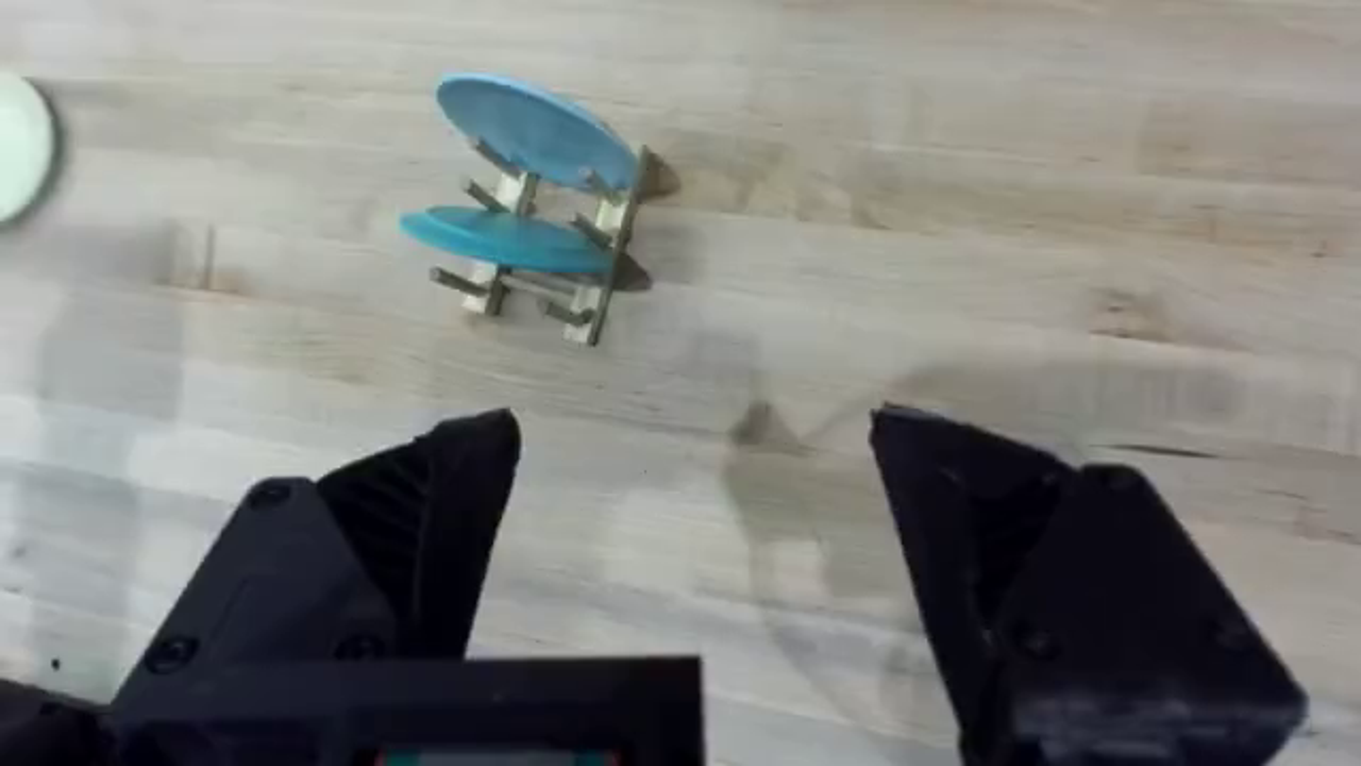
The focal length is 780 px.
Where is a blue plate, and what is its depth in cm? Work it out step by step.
Position in the image: (541, 130)
Edge pixels: (442, 86), (635, 176)
Size in the image = √((635 - 442)² + (176 - 86)²) = 213 px
Actual size ≈ 10.7 cm
Distance = focal length × actual size / size in the image = 780 × 10.7 / 213 = 39.2 cm
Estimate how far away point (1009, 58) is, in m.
0.442
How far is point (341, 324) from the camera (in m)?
0.511
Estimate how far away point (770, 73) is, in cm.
46.7
